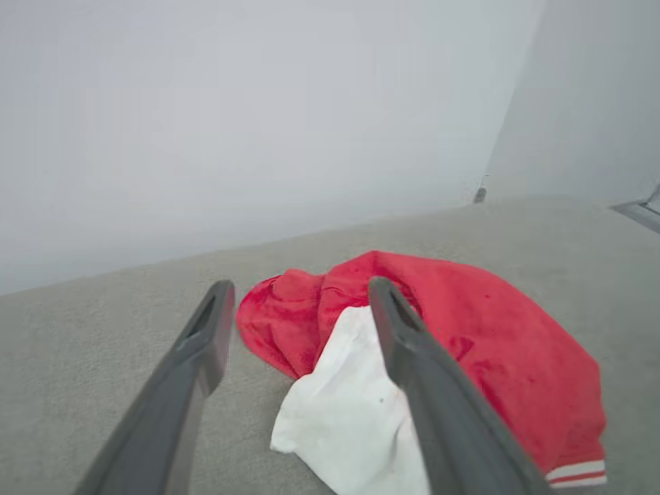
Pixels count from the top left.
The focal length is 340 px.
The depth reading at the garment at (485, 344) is 0.241 m.
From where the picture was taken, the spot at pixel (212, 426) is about 0.248 m away.
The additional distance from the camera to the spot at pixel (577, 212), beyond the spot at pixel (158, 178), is 0.094 m.
